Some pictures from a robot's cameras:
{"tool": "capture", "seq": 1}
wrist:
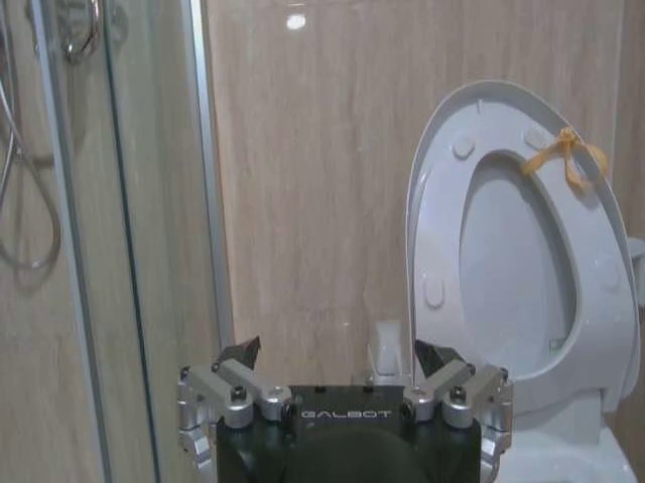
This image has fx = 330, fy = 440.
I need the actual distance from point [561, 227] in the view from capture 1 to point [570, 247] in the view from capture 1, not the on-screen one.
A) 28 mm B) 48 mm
A
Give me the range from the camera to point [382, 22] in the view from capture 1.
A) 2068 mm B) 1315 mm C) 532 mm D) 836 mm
D
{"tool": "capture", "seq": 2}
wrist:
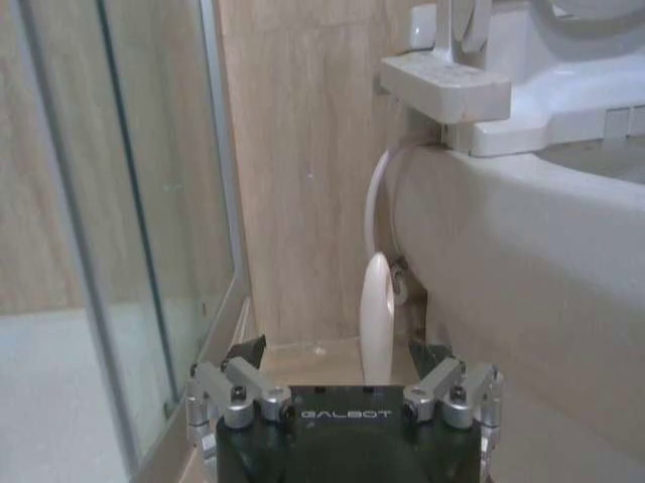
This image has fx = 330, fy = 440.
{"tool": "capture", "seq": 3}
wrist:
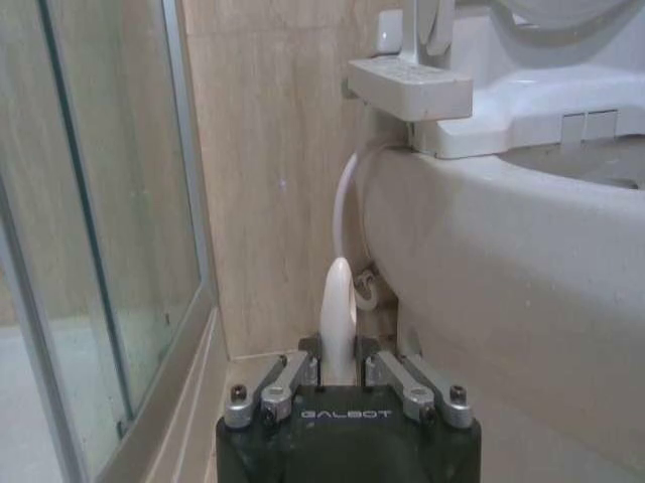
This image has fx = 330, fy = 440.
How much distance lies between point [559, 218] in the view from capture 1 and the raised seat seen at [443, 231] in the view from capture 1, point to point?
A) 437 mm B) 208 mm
B
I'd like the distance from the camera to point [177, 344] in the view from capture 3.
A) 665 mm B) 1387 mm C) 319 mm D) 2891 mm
A
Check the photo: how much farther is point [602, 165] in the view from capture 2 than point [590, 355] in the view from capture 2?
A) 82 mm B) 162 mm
B
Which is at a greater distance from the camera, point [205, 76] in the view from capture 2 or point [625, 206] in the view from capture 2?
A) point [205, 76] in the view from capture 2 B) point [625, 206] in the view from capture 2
A
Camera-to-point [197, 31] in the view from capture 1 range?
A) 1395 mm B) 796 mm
B
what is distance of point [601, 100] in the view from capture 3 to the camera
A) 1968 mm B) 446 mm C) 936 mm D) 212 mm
B
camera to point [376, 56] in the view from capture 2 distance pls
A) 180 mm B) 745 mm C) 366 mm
B
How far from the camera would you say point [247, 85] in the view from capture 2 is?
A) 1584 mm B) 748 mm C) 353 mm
B
